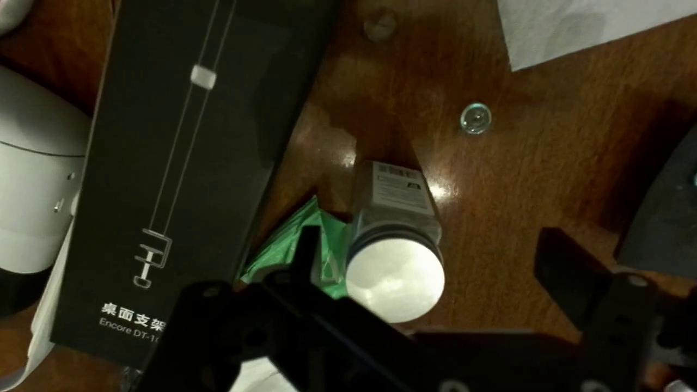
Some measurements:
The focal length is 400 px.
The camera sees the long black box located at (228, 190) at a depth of 19.8 centimeters.
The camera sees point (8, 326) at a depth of 30.7 centimeters.
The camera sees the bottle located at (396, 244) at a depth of 16.0 centimeters.
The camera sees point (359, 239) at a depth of 16.9 centimeters.
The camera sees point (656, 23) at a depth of 22.0 centimeters.
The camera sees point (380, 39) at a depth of 22.9 centimeters.
